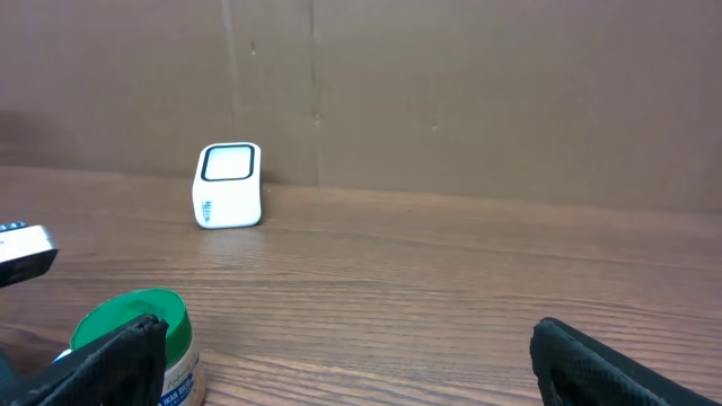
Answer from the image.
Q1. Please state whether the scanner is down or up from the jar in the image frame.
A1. Up

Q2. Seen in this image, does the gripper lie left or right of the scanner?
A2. Right

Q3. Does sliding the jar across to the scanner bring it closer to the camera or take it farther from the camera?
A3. Farther

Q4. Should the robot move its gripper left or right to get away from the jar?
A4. Right

